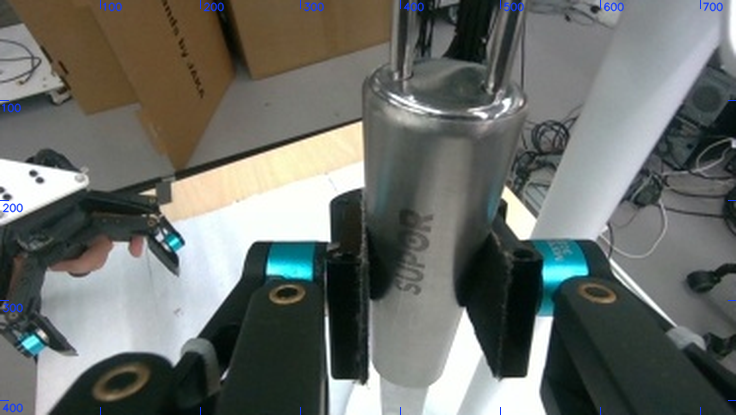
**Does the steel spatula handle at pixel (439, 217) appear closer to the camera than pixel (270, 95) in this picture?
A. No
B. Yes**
B

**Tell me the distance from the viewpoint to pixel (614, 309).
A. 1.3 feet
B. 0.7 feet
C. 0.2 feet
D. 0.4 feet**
C

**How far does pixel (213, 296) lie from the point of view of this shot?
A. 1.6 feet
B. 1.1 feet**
A

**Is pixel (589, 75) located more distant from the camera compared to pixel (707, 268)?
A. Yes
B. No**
A

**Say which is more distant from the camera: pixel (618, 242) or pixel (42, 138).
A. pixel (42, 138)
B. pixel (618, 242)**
A

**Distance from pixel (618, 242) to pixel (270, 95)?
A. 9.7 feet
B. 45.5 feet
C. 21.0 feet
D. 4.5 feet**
D

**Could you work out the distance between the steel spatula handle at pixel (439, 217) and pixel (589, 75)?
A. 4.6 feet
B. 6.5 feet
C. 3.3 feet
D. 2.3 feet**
B

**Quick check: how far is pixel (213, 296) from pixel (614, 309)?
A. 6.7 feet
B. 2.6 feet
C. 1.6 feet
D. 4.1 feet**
C

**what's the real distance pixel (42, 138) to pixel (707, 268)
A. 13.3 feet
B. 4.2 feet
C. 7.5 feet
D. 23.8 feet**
C

